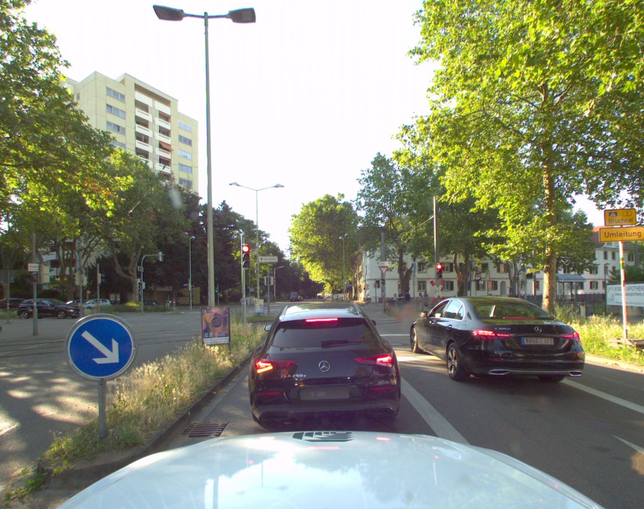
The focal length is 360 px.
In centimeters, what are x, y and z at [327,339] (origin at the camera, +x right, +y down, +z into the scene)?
(5, 90, 379)

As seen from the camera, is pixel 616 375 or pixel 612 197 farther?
pixel 612 197

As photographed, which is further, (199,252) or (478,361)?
(199,252)

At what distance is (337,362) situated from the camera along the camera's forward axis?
3.66 metres

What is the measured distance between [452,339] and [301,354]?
352cm

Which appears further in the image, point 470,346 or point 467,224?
point 467,224

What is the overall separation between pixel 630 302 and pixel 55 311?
124 ft

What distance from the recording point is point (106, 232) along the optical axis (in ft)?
120

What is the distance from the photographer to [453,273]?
193 feet

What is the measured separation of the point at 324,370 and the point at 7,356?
1148 centimetres

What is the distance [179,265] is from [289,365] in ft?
179

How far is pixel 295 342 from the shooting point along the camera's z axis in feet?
12.6

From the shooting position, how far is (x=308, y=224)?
6447 cm

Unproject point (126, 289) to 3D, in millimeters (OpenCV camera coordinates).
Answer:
(-28854, 5231, 52552)

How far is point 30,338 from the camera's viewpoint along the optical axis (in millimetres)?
14734

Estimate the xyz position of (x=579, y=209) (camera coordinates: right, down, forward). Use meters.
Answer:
(37.00, -6.25, 53.42)

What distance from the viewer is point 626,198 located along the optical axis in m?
16.0

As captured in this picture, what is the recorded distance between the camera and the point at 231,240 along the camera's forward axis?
6334cm

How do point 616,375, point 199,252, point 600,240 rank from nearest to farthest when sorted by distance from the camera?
point 616,375 < point 600,240 < point 199,252

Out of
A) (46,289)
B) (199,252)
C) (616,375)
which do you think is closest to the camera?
(616,375)

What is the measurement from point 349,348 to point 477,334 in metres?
2.75

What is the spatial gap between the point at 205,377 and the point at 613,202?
55.9 ft

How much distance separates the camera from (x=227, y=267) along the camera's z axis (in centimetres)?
5795
